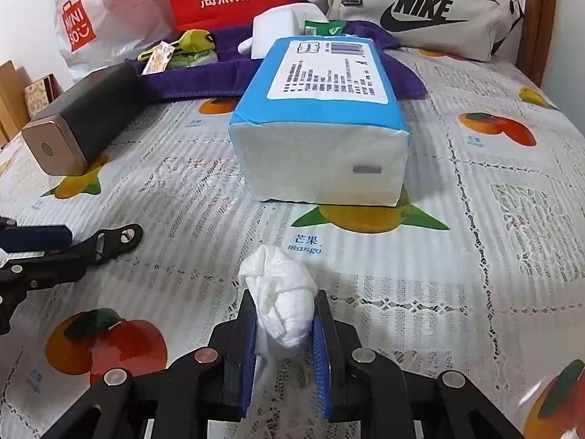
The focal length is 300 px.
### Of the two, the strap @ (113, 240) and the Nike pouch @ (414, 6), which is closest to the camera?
the strap

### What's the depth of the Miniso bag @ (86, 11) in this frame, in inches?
13.1 in

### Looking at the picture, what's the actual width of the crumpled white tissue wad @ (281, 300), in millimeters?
23 mm

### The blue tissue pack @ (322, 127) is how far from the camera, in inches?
5.2 in

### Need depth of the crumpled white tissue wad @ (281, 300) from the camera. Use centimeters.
10.3 cm

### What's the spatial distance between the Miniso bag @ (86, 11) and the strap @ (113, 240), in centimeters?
48.3 cm

